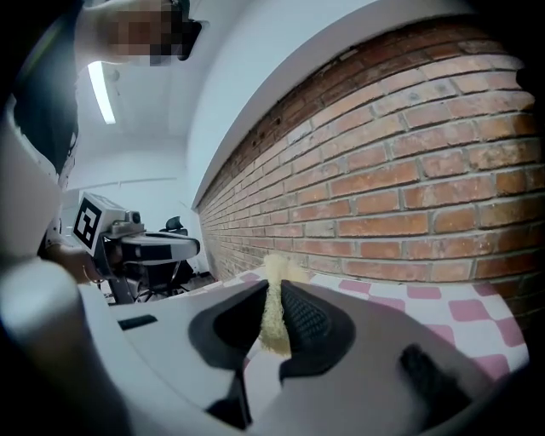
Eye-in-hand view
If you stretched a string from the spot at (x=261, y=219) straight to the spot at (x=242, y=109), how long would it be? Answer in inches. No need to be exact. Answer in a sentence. The distance separating the spot at (x=261, y=219) and the spot at (x=242, y=109) is roughly 20 inches.
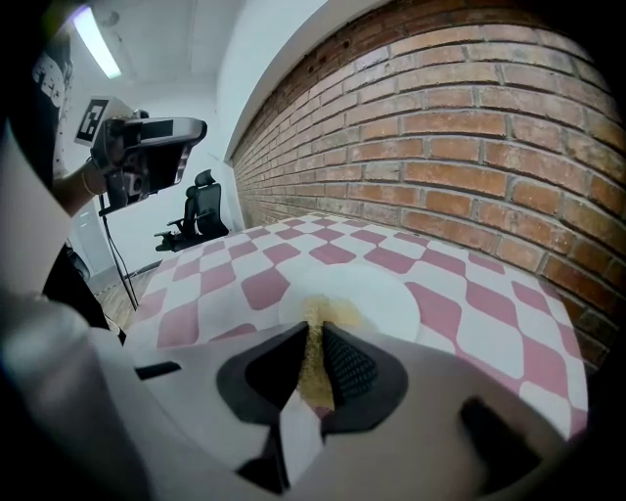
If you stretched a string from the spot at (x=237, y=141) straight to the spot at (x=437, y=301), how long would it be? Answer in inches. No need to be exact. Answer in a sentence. The distance separating the spot at (x=237, y=141) and the spot at (x=437, y=301) is roughly 78 inches.
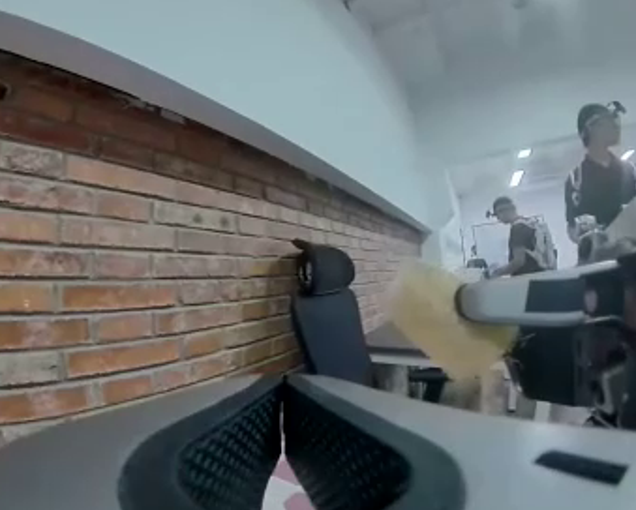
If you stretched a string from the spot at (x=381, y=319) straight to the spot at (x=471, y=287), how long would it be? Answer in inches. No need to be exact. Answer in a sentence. The distance separating the spot at (x=381, y=319) and the spot at (x=471, y=287) is roughly 60 inches.
